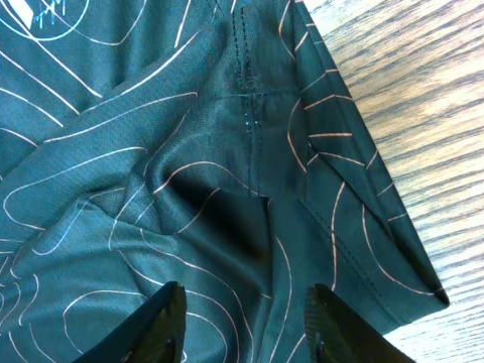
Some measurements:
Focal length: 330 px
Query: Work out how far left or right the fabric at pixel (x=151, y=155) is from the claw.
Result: About 3.7 centimetres to the left, I think.
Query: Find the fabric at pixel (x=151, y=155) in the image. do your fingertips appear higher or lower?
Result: The fingertips are lower in the image.
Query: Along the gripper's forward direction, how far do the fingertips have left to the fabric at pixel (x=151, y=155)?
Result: 5.1 centimetres along the approach axis.
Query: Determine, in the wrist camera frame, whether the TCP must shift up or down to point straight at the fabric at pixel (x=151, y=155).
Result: It's up.
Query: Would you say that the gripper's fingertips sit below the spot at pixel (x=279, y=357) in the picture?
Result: No.
